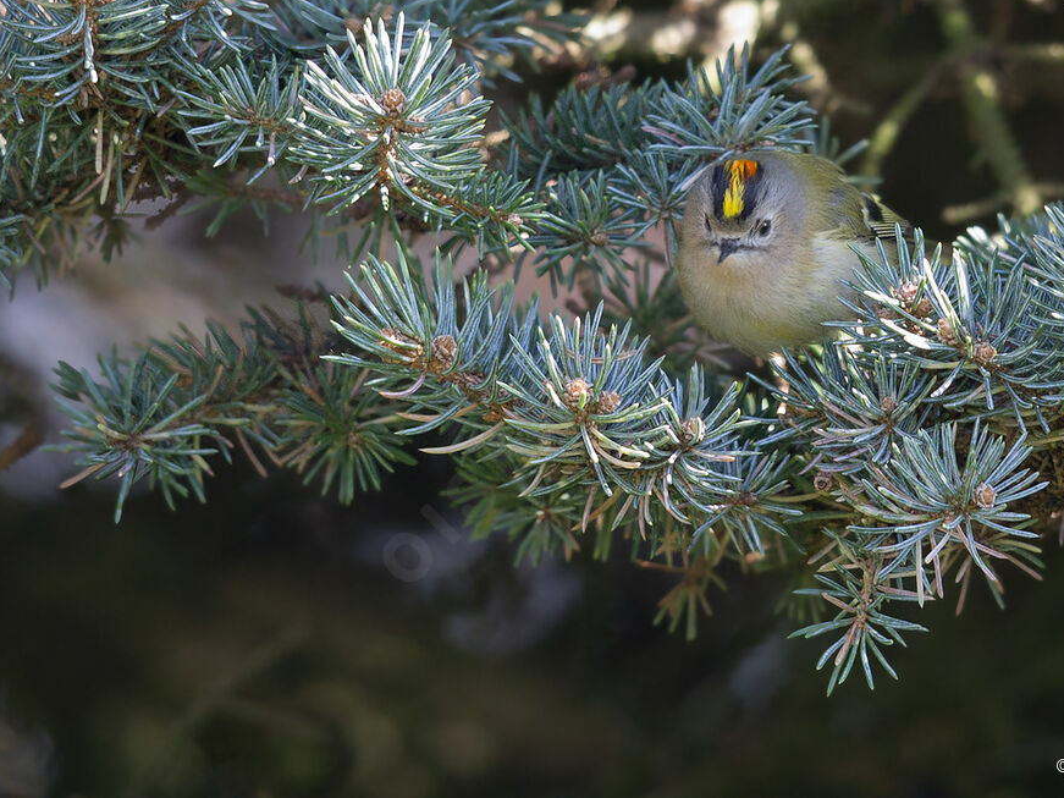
Question: Width of the goldcrest near column 775, row 247 please. (Unit: inches) Use a full sentence.
Answer: Width-wise, the goldcrest near column 775, row 247 comes in at 1.9 inches.

